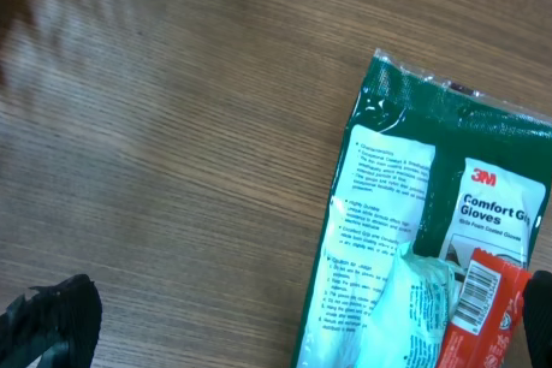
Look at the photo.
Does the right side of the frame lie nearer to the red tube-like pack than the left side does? yes
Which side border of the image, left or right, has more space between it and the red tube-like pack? left
